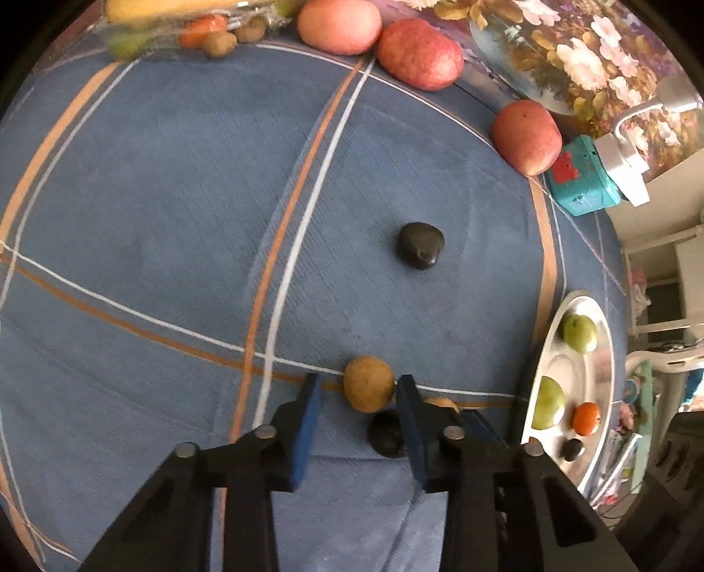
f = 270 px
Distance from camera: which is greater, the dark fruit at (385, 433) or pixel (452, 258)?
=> pixel (452, 258)
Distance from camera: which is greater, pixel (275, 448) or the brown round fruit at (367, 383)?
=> the brown round fruit at (367, 383)
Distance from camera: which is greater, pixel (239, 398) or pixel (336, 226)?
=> pixel (336, 226)
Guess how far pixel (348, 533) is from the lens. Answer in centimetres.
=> 11.7 centimetres
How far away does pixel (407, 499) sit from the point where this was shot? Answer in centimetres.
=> 13.3 centimetres
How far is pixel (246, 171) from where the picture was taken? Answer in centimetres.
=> 12.0 centimetres
